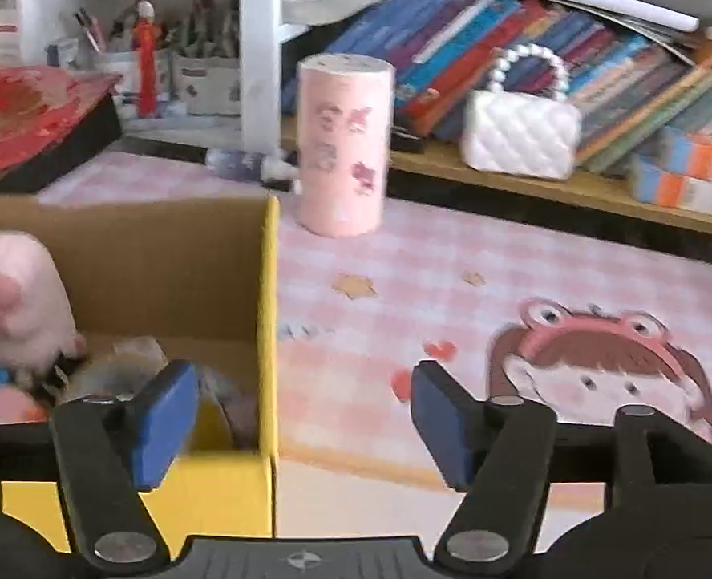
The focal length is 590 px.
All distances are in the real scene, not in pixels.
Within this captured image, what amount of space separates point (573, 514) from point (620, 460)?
0.965 ft

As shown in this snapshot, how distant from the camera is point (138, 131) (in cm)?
76.5

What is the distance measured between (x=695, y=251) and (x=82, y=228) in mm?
634

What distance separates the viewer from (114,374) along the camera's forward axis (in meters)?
0.304

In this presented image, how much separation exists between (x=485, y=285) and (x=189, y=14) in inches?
26.43

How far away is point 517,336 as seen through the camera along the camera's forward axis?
0.470 metres

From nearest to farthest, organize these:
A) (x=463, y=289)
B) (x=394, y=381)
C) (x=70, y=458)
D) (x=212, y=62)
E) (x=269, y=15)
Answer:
(x=70, y=458), (x=394, y=381), (x=463, y=289), (x=269, y=15), (x=212, y=62)

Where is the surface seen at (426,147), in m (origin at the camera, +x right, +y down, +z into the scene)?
(0.083, -0.163, 0.680)

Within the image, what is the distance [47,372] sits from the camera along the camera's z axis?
34.7 cm

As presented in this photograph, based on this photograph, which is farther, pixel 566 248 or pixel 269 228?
pixel 566 248

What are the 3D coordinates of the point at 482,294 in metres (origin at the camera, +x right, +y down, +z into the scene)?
(0.110, 0.006, 0.515)

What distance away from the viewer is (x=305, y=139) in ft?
1.755

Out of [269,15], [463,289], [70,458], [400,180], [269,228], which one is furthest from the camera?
[400,180]

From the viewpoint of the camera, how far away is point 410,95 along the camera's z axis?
0.675 metres

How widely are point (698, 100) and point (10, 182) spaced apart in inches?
30.55

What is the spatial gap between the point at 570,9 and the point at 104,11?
743mm

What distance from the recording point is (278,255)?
54.2 centimetres

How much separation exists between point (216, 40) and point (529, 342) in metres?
0.621

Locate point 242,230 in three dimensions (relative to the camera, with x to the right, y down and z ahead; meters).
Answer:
(-0.073, -0.038, 0.383)

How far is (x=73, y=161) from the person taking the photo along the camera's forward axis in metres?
0.649

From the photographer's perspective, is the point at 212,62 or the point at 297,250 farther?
the point at 212,62

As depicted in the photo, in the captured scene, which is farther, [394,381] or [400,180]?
[400,180]

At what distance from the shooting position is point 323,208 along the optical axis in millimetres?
560
